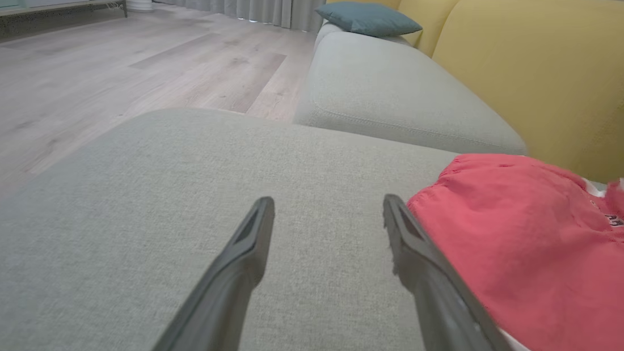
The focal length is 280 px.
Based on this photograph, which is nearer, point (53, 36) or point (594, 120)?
point (594, 120)

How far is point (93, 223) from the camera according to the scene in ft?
0.734

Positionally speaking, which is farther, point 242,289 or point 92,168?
point 92,168

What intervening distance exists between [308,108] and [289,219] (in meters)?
0.433

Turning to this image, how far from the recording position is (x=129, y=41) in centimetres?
187.7

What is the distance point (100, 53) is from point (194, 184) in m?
1.877

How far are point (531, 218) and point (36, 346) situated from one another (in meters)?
0.336

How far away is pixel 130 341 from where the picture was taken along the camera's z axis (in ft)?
0.521

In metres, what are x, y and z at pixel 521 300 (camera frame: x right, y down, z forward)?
(0.144, 0.087, 0.178)

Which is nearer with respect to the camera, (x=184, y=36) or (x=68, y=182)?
(x=68, y=182)

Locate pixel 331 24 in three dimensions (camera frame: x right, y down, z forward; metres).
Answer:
(0.123, -0.935, 1.719)

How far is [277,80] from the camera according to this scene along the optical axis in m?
1.719

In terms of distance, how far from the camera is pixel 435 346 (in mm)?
63

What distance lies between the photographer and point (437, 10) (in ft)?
4.889

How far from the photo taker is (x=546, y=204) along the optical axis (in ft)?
0.695

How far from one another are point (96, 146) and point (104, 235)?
161mm

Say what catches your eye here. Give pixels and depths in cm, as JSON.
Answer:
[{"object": "garment", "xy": [554, 259], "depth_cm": 20.0}]

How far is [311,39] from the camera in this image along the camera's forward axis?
3.012 m
